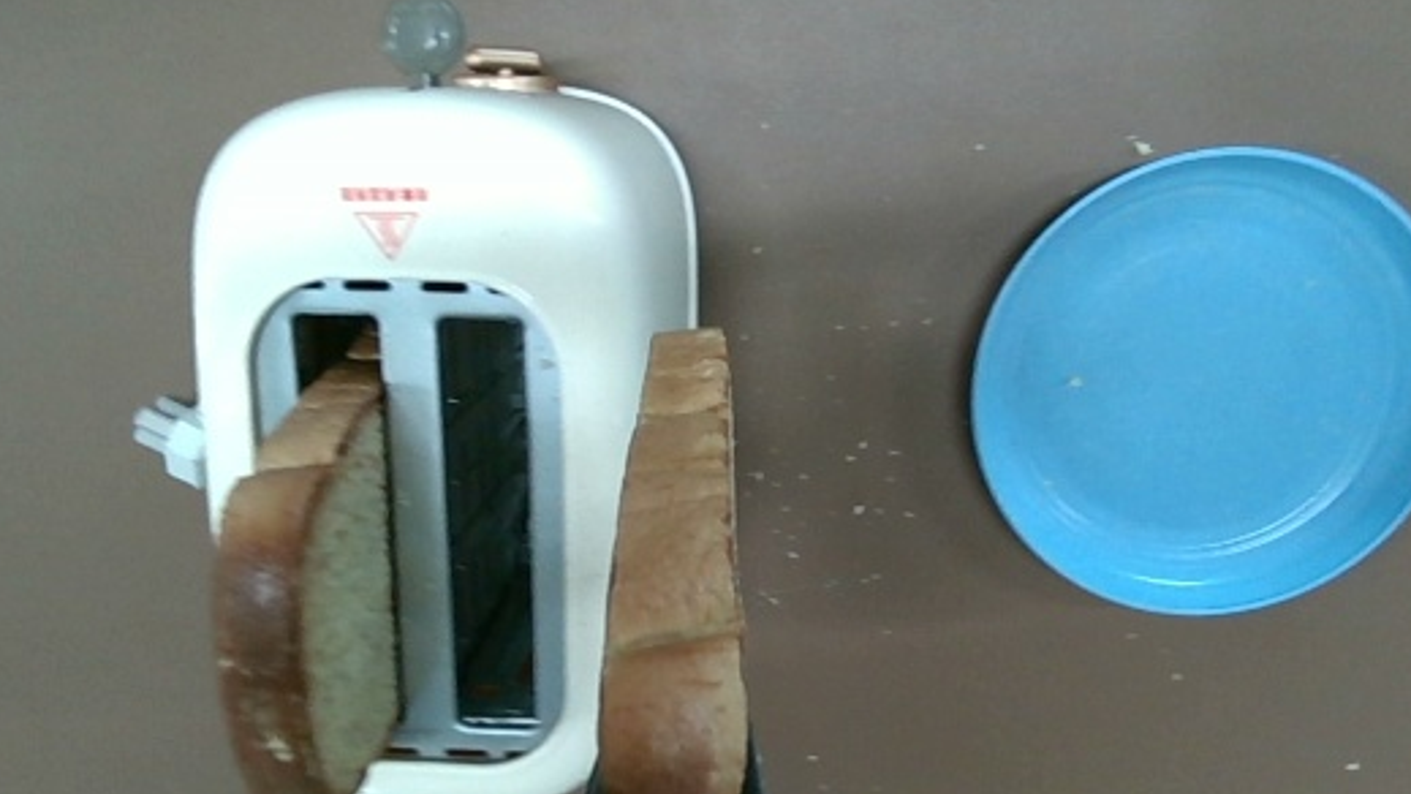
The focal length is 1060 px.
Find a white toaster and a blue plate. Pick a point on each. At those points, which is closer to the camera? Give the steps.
White toaster: pixel (458, 227), depth ≈ 28.3 cm
Blue plate: pixel (1224, 379), depth ≈ 44.6 cm
Compare the depths: 28.3 < 44.6
Answer: white toaster
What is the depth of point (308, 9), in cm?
42.5
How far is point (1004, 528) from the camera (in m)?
0.472
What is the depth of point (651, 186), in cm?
35.3
